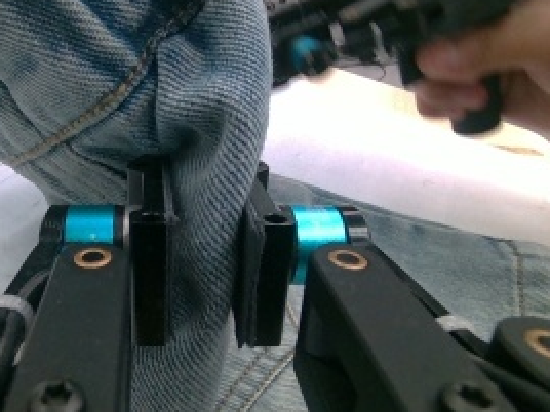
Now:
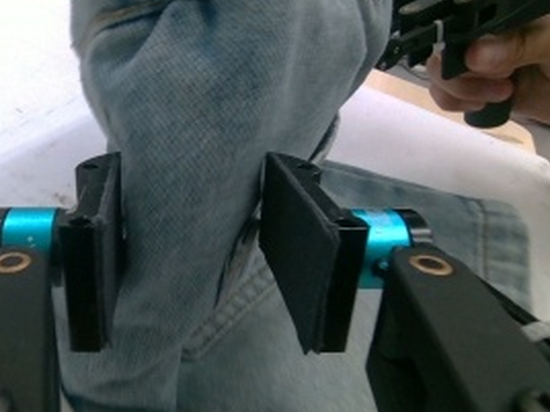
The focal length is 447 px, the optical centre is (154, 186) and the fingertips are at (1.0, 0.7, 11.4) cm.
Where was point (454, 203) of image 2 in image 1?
[482, 245]
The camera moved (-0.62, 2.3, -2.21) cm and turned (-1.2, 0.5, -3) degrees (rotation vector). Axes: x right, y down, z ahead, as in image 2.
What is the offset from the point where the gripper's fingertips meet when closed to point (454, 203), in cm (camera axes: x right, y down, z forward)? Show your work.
Match in image 1: (482, 245)
Lens distortion: small
Corrected for the turn = (482, 245) rotated by (1.2, -0.5, 3) degrees = (472, 252)
Parallax in y = 252 - 203 = 49 px
Pixels from centre = 252 - 186 = 66 px
Depth = (focal length · move down - pixels from centre · move ahead) / parallax = (447 · 2.3 - 66 · (-2.21)) / 49 = (1028.1 - (-145.86)) / 49 = 1173.96 / 49 = 24.0 cm
Right of the camera ≈ 16.3 cm
Down from the camera ≈ 1.0 cm
Offset = (right, down, depth) - fingertips = (16.3, 1.0, 24.0) - (1.0, 0.7, 11.4) = (15.3, 0.3, 12.6) cm
Would closing now pinch that exact spot? no
